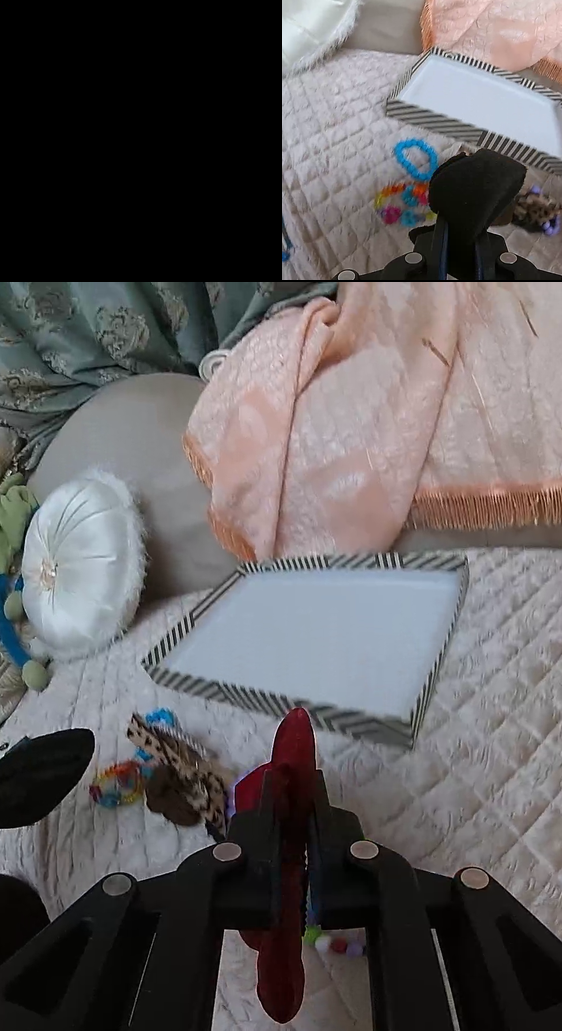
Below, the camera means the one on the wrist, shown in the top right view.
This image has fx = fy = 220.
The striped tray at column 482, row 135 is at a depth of 300 mm.
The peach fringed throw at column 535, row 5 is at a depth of 399 mm.
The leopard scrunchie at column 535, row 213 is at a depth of 223 mm.
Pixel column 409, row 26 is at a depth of 497 mm.
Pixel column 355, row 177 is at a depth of 260 mm.
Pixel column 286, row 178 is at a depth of 235 mm.
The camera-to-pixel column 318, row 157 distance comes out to 273 mm.
